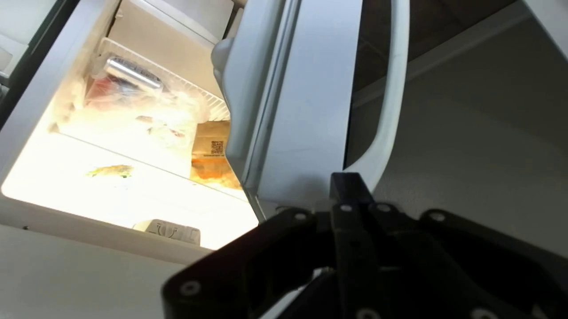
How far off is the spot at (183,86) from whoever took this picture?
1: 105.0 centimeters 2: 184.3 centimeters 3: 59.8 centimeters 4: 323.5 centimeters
1
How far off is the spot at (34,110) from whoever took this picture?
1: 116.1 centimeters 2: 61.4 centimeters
2
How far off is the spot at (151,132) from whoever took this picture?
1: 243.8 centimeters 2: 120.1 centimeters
2
